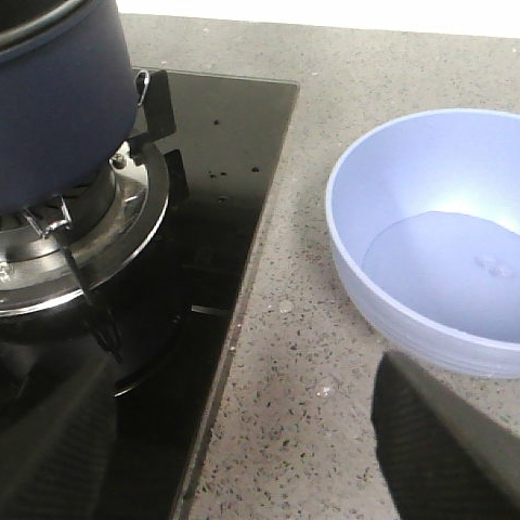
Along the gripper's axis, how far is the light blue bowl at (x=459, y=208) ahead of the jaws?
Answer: 8.0 inches
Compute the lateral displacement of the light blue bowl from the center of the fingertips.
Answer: 5.0 inches right
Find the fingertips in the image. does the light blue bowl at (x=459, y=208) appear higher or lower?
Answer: higher
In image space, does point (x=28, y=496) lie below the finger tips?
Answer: yes
